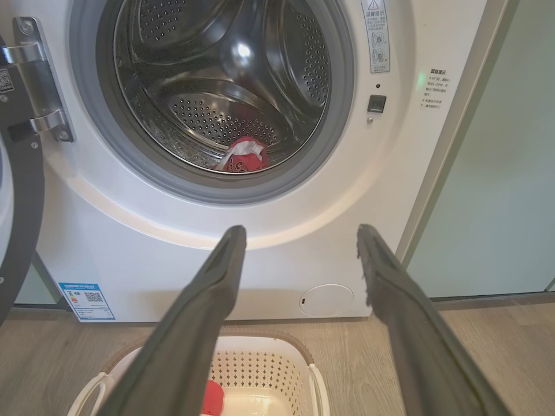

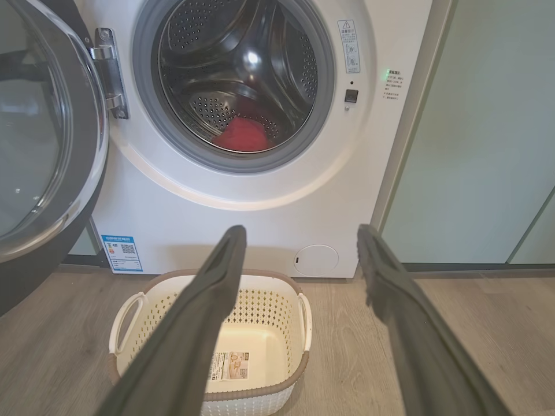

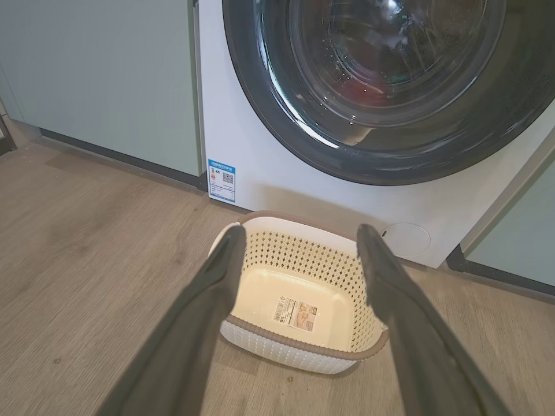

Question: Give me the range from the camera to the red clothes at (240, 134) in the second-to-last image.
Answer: 21.8 in

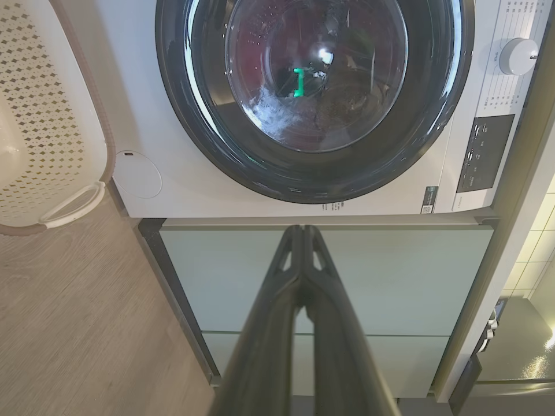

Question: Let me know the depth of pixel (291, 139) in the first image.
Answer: 15.5 in

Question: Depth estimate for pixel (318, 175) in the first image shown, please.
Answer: 17.0 in

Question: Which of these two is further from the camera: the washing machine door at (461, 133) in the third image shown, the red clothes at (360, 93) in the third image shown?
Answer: The red clothes

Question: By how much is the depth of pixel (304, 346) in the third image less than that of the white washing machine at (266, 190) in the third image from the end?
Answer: 8.8 in

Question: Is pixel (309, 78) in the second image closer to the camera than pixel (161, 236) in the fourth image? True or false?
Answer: True

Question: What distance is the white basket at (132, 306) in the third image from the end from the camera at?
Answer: 20.8 in

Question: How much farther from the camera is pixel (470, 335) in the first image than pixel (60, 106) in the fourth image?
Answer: 6.3 in

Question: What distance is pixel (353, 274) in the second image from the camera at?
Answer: 29.4 in

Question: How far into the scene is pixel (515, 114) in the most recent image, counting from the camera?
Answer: 17.7 in

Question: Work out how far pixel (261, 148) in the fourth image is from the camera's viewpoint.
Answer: 20.6 in

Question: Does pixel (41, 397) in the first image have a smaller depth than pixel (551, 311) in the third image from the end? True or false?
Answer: True

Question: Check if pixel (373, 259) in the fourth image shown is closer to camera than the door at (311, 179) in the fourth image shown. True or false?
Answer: False

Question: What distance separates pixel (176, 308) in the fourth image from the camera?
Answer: 36.3 in

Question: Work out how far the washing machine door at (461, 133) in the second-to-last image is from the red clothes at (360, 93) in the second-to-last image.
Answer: 7.0 in

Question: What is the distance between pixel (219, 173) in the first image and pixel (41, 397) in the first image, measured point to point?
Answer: 20.3 in

